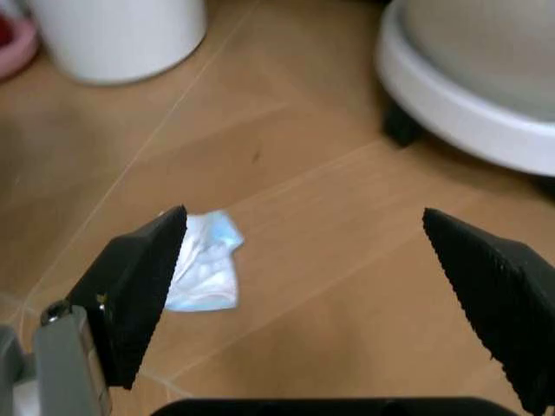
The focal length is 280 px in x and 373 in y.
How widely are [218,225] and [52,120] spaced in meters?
0.429

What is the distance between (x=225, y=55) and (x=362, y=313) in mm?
525

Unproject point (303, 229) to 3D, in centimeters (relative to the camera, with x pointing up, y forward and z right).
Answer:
(-2.0, 40.0, 4.1)

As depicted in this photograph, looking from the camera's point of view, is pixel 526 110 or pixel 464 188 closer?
pixel 526 110

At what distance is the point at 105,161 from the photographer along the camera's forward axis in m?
0.480

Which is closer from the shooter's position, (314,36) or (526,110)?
(526,110)

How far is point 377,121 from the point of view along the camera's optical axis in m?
0.516

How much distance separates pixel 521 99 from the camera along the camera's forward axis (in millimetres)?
342

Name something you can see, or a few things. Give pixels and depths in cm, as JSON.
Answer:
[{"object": "flat blue-white carton", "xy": [205, 264], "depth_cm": 33.9}]

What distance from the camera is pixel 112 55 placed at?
0.547 meters

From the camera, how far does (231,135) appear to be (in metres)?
0.506

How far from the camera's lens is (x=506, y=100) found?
0.353 meters

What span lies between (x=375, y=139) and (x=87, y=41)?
1.816 feet

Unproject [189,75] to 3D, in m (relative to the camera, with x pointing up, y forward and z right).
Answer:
(0.220, 0.611, -0.187)

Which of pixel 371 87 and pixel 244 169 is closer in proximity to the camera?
pixel 244 169

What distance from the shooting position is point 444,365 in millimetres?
306

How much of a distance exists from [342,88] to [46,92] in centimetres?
62.0

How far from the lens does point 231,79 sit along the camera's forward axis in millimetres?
599
